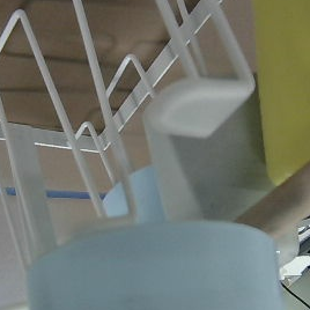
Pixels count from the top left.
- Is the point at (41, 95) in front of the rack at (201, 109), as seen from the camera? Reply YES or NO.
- NO
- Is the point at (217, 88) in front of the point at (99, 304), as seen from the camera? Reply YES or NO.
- NO
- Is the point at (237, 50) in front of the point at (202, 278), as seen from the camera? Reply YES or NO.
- NO
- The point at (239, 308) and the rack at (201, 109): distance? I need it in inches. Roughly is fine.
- 2 inches
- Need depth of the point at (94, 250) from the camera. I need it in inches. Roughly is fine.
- 5 inches
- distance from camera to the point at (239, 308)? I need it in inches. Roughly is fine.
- 5 inches
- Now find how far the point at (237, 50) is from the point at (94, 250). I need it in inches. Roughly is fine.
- 3 inches
